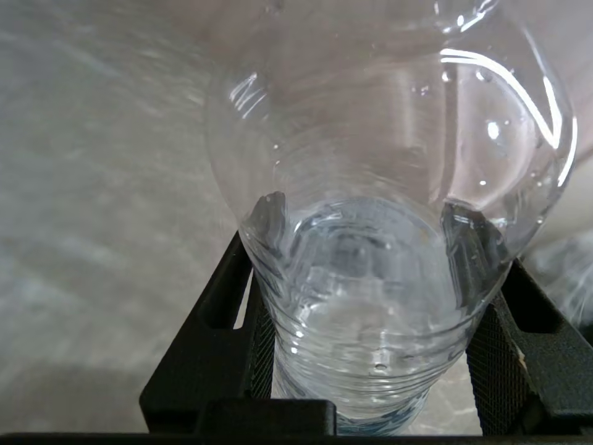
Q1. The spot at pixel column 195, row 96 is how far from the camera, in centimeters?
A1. 48.1 centimeters

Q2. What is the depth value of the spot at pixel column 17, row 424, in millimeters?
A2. 170 millimeters

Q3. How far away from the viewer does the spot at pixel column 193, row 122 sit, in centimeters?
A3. 43.6 centimeters

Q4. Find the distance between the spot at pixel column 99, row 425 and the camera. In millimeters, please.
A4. 184 millimeters

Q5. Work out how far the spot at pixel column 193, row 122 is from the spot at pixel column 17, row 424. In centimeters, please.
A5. 32.6 centimeters

